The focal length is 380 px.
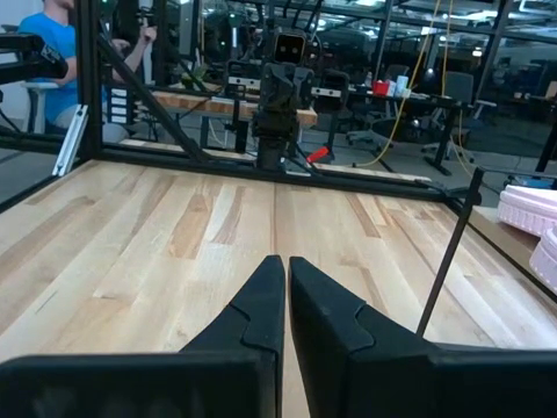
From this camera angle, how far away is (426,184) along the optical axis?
83.6cm

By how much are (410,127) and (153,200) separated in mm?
4580

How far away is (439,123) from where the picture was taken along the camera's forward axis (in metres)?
4.596

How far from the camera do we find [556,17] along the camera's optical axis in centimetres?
408.4

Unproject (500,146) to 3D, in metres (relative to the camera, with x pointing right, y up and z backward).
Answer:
(2.540, 0.712, -4.451)

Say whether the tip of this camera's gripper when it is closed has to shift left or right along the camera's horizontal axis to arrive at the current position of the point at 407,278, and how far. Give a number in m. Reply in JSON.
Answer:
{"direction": "right", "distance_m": 0.157}

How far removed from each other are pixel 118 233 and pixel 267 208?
0.804 ft

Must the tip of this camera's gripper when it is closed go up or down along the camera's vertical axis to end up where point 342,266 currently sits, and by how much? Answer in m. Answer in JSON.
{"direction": "down", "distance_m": 0.055}

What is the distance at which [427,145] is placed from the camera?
472.1 centimetres

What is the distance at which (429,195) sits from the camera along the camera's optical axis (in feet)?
2.585

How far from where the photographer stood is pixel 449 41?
4.306 m

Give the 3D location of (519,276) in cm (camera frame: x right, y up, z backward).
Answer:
(33.1, -9.4, -53.7)

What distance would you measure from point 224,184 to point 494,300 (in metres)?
0.468

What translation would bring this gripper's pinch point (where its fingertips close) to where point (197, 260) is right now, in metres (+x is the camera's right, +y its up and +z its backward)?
(-0.102, -0.044, -0.341)

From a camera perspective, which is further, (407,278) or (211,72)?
(211,72)

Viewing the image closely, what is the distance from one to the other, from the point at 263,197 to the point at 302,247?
0.184m

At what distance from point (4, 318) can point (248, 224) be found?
1.069 feet

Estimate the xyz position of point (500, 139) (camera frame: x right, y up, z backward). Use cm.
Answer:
(253.5, 79.0, -444.2)

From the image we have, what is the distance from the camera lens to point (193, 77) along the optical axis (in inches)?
83.10

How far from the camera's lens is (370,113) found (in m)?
4.803

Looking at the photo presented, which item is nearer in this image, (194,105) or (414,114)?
(194,105)

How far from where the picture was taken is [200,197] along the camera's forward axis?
63.8 centimetres

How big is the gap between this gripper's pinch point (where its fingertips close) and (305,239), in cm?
43.9

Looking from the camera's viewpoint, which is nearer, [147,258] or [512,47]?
[147,258]

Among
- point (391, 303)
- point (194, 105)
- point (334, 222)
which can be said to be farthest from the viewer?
point (194, 105)

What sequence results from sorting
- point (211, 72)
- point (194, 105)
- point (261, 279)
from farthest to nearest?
point (211, 72) > point (194, 105) > point (261, 279)

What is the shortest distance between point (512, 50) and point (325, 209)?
4.651m
